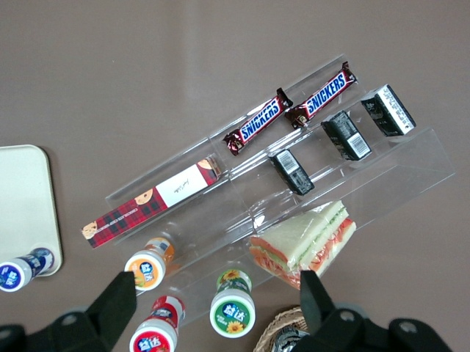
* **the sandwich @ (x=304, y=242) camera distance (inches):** 12.7
